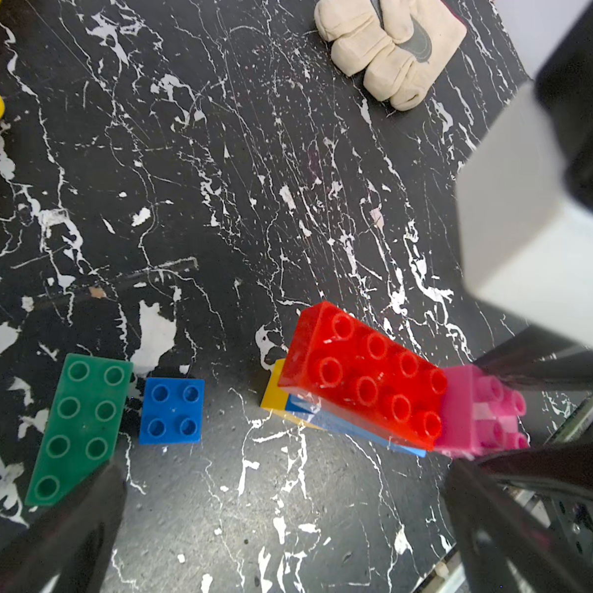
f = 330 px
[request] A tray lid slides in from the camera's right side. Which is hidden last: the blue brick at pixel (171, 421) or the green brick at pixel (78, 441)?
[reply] the green brick
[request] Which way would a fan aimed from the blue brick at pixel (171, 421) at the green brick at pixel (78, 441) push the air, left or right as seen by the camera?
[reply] left
